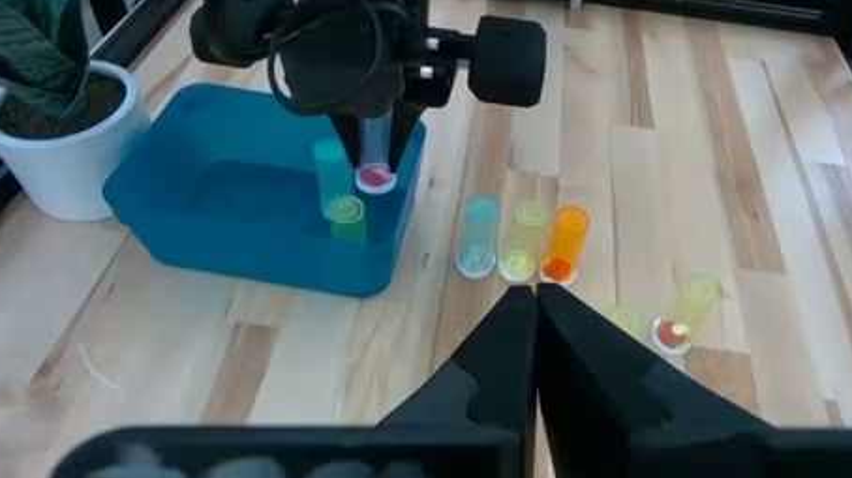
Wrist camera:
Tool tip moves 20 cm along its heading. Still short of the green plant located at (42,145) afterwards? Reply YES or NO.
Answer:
YES
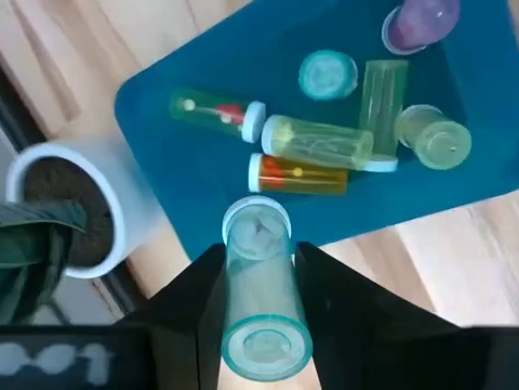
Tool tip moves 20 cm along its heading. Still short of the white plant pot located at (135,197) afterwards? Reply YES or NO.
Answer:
NO
